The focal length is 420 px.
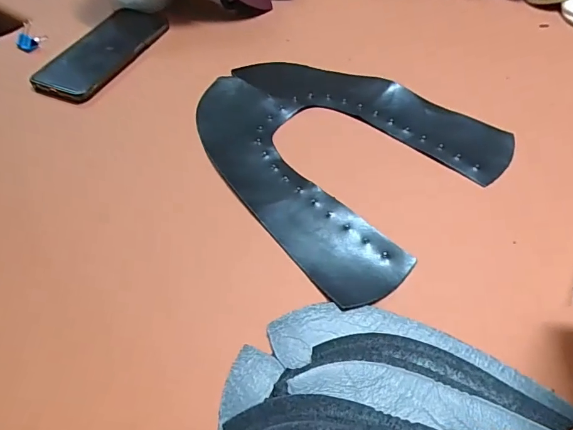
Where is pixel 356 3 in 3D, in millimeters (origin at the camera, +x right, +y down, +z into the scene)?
(90, -272, 540)

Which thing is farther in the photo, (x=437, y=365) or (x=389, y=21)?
(x=389, y=21)

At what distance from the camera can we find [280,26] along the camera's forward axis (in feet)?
1.696

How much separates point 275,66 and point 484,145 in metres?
0.229

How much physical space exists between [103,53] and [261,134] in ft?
0.789

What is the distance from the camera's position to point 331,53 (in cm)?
47.5

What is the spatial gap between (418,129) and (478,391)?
234mm

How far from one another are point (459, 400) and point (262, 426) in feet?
0.371

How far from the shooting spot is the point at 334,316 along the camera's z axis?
0.285 metres

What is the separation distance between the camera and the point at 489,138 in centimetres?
38.0

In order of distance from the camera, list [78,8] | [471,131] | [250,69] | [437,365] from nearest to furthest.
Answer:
[437,365], [471,131], [250,69], [78,8]

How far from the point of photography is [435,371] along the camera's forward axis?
0.256 meters

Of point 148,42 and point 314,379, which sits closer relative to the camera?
point 314,379

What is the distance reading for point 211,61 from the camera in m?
0.495

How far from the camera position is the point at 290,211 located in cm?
33.7

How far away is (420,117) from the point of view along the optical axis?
405 millimetres

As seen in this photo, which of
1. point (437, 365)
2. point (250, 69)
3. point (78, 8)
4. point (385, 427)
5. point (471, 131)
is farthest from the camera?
point (78, 8)

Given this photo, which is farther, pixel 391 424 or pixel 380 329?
pixel 380 329

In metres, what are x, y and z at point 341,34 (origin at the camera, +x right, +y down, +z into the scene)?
(0.065, -0.214, 0.499)

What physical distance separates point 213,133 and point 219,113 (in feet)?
0.090

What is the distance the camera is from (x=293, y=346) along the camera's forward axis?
27.3cm

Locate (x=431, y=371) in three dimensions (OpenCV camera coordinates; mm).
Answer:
(87, 94, 256)

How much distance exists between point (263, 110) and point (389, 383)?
0.275m
